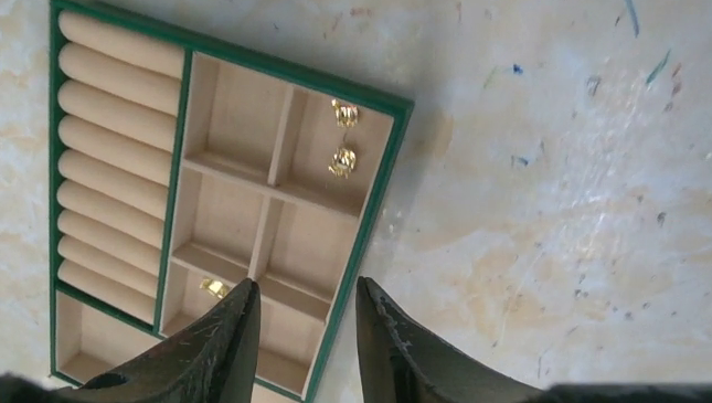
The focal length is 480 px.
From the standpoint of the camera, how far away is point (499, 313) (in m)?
0.21

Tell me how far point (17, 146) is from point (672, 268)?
31.9 centimetres

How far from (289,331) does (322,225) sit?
6.3cm

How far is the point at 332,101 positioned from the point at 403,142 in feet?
0.11

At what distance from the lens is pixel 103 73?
199 mm

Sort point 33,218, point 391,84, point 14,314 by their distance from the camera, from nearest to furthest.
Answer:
point 391,84 → point 33,218 → point 14,314

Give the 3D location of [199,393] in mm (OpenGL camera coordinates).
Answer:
(-23, -28, -67)

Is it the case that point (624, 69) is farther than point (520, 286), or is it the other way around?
point (520, 286)

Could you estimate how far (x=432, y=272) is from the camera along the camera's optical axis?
0.701 ft

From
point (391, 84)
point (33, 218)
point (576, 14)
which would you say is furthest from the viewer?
point (33, 218)

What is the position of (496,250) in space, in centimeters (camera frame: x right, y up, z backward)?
(5.8, -2.0, -20.3)

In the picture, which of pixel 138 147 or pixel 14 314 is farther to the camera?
pixel 14 314

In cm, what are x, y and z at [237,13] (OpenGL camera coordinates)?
(-4.9, 7.8, -19.7)

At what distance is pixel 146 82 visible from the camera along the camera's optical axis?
19.6 centimetres

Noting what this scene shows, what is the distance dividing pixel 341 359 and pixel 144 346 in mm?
121

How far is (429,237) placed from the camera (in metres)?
0.21

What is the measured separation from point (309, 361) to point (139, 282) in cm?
9.5

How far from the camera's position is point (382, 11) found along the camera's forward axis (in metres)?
0.18

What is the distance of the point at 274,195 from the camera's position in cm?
19.5

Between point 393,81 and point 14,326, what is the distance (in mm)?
301

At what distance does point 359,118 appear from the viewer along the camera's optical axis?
0.19 meters

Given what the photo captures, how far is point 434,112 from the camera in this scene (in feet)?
0.63

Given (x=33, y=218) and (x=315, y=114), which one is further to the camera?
(x=33, y=218)
